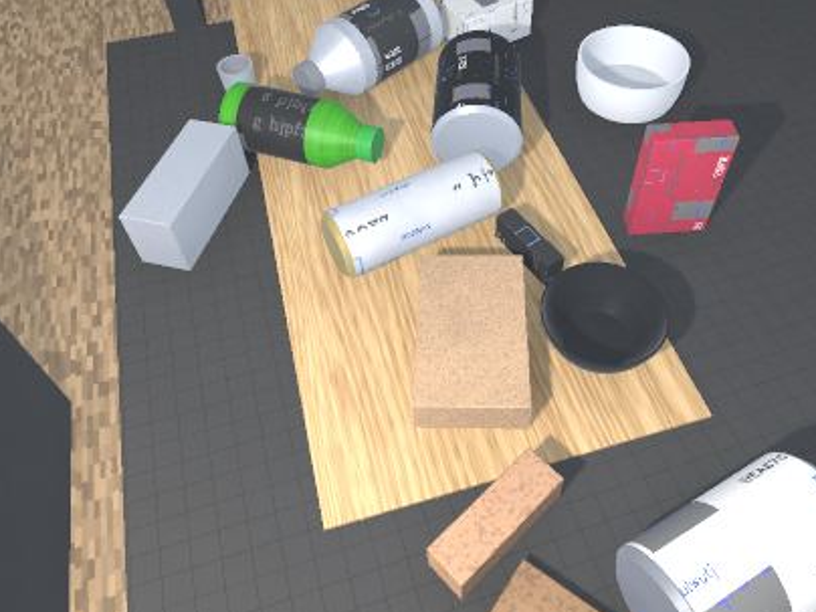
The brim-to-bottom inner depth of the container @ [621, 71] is 3.8 cm.
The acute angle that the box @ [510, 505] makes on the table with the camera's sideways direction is 42°.
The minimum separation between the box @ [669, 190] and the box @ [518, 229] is 7.3 cm.
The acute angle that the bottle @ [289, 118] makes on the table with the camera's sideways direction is 20°.
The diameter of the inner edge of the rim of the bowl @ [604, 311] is 8.0 cm.
